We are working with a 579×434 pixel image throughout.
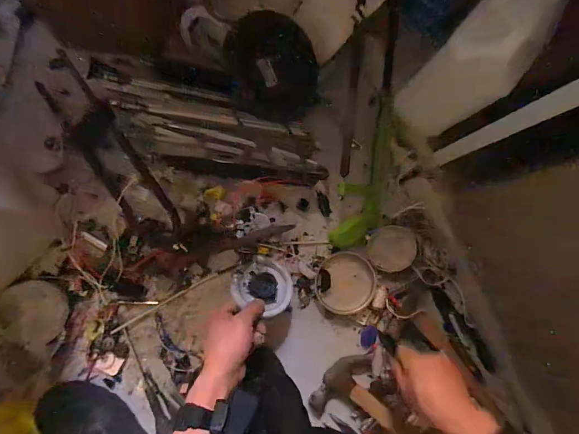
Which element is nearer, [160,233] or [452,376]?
[452,376]

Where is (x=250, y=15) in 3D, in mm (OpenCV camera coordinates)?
(-63, -329, 553)

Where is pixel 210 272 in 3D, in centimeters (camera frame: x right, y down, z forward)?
(-13.8, 9.9, 57.6)

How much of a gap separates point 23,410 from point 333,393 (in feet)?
1.571

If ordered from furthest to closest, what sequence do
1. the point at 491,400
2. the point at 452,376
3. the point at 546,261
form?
1. the point at 491,400
2. the point at 546,261
3. the point at 452,376

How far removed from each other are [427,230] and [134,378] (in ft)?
1.867

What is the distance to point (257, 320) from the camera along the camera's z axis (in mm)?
480

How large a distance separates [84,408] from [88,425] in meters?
0.030

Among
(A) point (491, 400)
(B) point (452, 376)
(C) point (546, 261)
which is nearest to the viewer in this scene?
(B) point (452, 376)

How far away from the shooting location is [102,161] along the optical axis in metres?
0.538

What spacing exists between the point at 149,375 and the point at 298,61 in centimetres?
58.1

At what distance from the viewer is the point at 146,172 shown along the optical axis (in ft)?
1.804

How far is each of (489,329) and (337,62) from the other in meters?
0.534

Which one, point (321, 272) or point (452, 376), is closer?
point (452, 376)

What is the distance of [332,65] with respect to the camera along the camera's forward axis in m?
0.570

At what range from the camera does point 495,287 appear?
55.6 centimetres

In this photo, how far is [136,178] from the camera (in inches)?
21.57

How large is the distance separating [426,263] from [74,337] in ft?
2.022

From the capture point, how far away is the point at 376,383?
57.9 centimetres

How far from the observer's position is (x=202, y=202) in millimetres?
573

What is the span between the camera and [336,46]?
21.87 inches

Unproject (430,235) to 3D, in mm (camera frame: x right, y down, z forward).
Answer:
(264, 35, 606)
